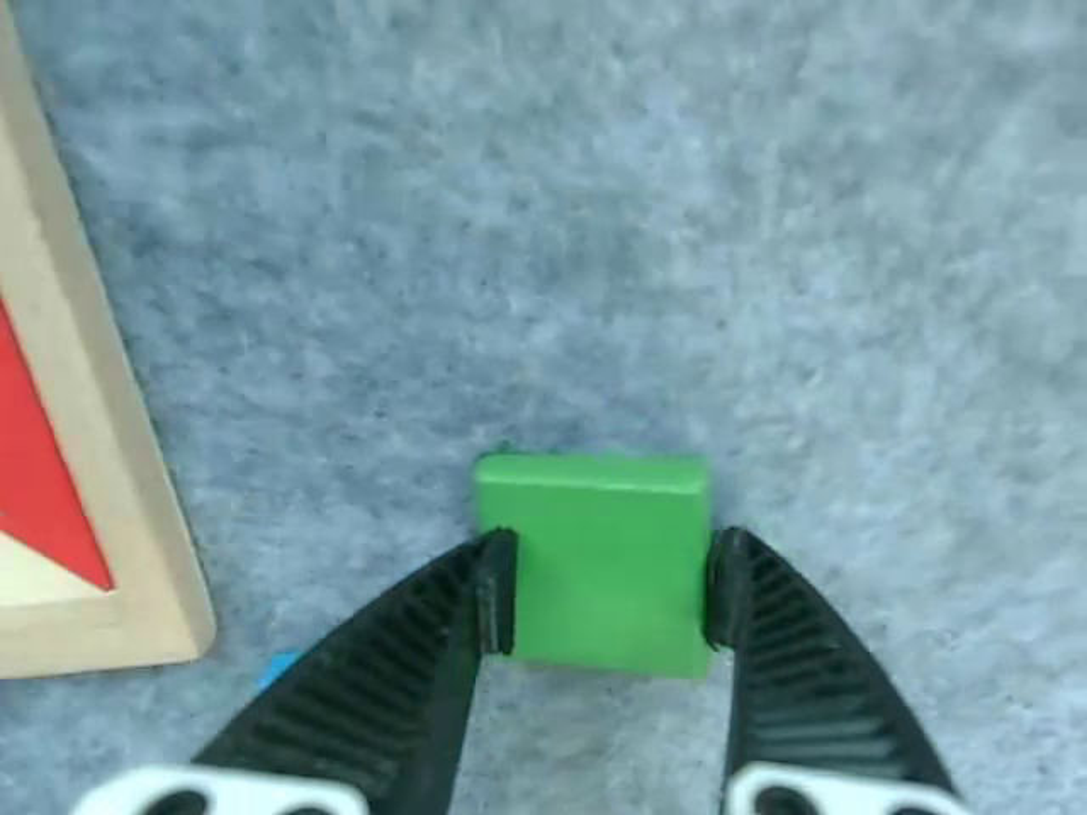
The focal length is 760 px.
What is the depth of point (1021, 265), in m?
0.107
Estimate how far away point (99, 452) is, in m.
0.115
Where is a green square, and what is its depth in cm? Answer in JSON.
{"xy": [595, 547], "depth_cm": 11.6}
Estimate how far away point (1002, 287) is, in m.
0.108
